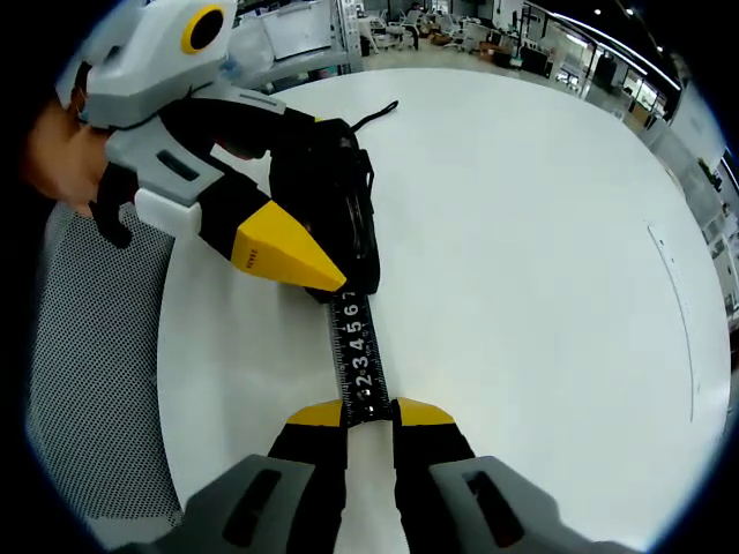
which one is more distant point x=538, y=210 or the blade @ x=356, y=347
point x=538, y=210
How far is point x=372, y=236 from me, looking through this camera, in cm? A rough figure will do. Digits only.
11
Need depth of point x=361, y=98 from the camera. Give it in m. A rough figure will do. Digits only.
0.27
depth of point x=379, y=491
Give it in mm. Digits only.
102
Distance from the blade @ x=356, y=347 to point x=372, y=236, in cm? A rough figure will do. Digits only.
6
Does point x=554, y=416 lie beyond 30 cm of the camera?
no
